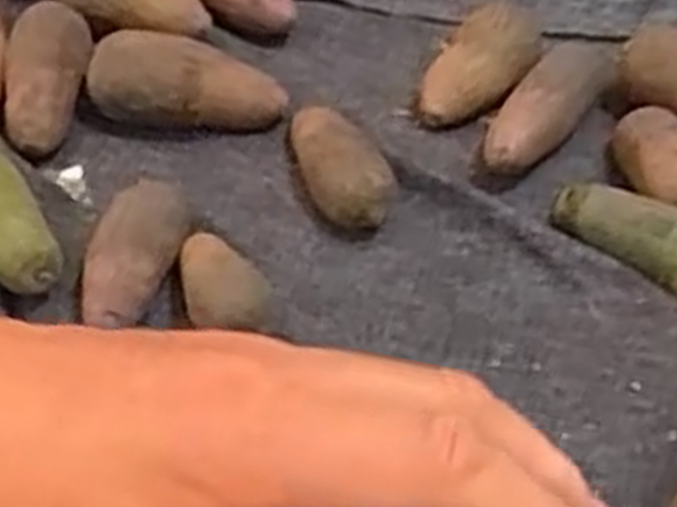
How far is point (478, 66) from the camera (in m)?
1.019
